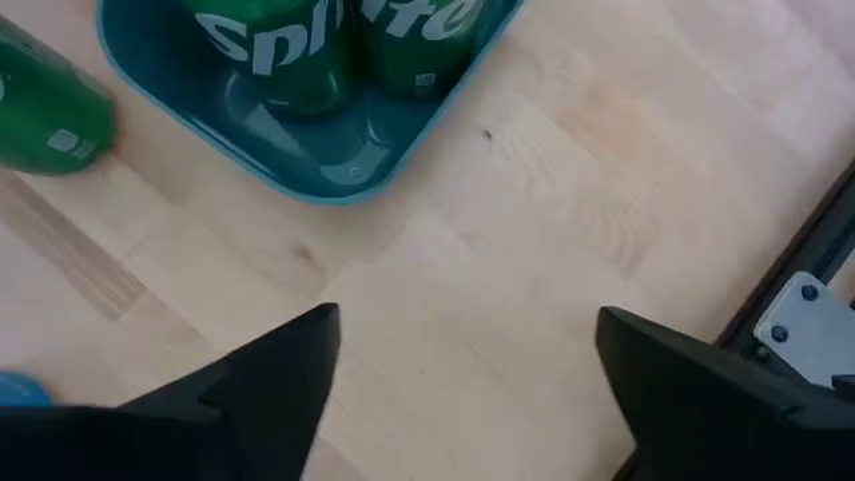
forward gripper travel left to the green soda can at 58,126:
12.2 cm
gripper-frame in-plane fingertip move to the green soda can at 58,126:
19.4 cm left, 3.5 cm up
